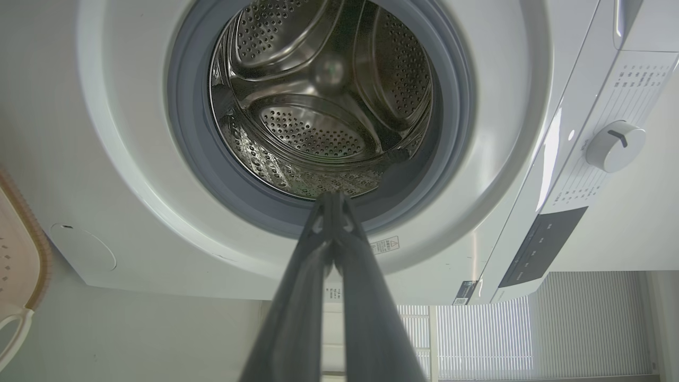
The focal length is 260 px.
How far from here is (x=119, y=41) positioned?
0.266 metres

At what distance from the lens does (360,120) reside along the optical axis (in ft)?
2.269

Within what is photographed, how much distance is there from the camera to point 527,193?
1.053ft

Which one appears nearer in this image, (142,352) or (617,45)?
(617,45)

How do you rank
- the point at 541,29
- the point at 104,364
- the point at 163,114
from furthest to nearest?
the point at 104,364 > the point at 163,114 > the point at 541,29

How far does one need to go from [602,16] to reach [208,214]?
50.0 centimetres

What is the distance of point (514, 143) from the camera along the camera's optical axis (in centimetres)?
29.8

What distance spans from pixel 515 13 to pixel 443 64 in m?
0.074

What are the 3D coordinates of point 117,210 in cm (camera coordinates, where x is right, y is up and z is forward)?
(-31.1, -3.6, 36.7)

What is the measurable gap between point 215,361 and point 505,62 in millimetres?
1275

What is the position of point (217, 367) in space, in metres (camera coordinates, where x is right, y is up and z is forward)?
(-0.468, -0.716, 1.016)

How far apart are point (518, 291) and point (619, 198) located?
203 millimetres

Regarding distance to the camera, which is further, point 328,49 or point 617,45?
point 328,49

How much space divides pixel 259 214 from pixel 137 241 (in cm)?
20.1

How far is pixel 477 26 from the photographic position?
244mm

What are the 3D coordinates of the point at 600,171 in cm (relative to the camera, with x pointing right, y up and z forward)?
(32.9, 1.7, 31.5)

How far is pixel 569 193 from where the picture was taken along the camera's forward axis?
327mm

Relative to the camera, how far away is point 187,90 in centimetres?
29.3

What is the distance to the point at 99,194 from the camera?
1.159ft

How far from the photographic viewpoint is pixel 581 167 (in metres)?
0.306

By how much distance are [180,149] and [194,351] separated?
0.862 m

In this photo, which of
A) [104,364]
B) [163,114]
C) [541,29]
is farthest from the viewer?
[104,364]

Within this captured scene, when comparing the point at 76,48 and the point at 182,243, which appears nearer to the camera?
the point at 76,48
